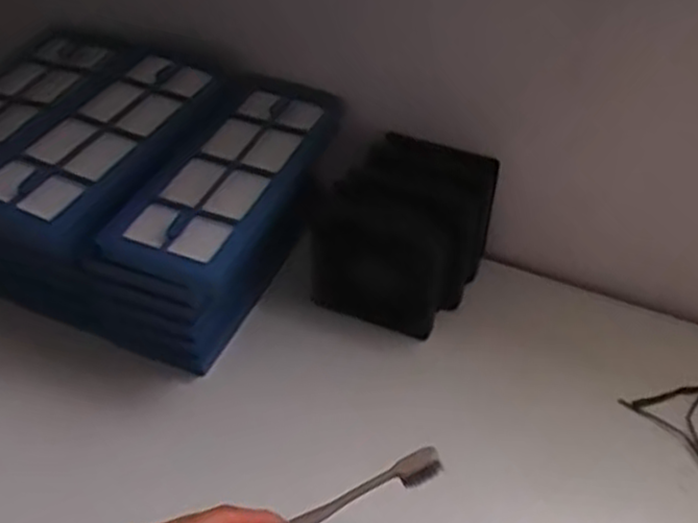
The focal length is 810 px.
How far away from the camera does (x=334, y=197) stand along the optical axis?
591mm

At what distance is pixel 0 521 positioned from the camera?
2.110 ft

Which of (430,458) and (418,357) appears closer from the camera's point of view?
(430,458)

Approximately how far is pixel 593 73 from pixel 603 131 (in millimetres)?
41

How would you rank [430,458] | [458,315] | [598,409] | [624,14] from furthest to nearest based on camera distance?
[458,315], [598,409], [624,14], [430,458]

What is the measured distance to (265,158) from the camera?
0.580 m

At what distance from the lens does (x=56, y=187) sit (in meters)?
0.527

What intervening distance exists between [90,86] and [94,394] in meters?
0.233

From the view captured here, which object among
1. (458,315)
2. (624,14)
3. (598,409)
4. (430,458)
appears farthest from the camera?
(458,315)

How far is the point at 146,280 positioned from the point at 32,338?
17.7 cm

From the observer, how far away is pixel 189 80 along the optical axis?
0.610m

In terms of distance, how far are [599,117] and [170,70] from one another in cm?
31.6

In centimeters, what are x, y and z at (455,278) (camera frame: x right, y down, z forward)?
(7.9, 1.2, 59.4)

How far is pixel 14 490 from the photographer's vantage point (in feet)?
2.117

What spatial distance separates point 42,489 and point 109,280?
219 millimetres

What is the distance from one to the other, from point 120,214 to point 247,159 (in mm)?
98

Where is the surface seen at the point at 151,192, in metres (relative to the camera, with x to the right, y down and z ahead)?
(-0.133, -0.047, 0.547)

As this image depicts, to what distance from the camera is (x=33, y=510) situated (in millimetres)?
644

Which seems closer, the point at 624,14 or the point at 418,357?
the point at 624,14

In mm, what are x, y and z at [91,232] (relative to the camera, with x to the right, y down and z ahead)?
(-164, -19, 518)

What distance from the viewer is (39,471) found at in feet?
2.125

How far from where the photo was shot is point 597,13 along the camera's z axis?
505 millimetres

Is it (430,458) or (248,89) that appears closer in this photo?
(430,458)
